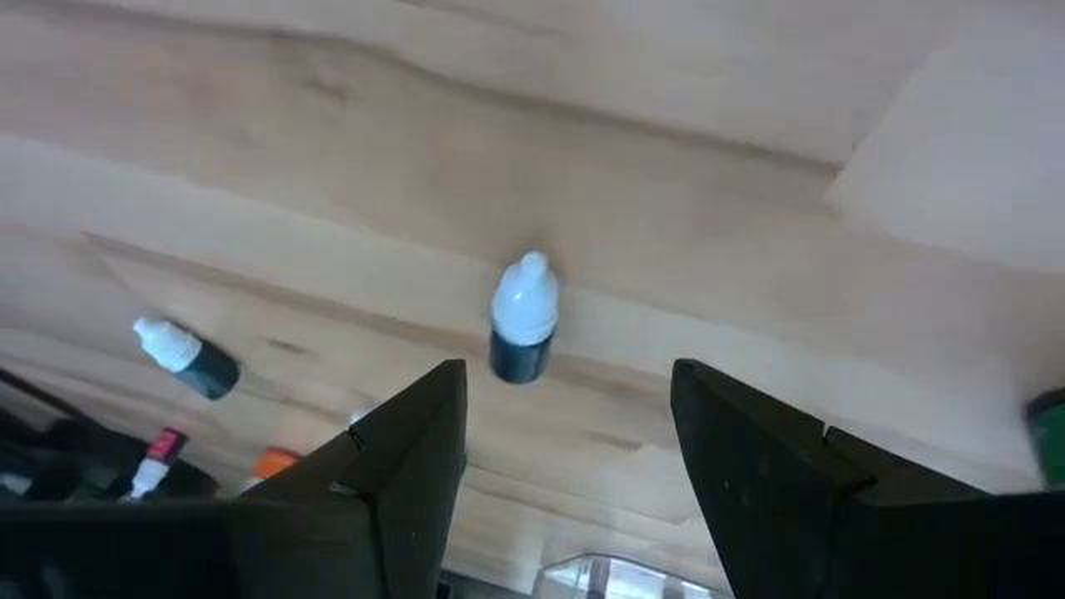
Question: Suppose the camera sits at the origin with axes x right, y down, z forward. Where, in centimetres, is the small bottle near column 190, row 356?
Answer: [-14.9, 2.6, 23.7]

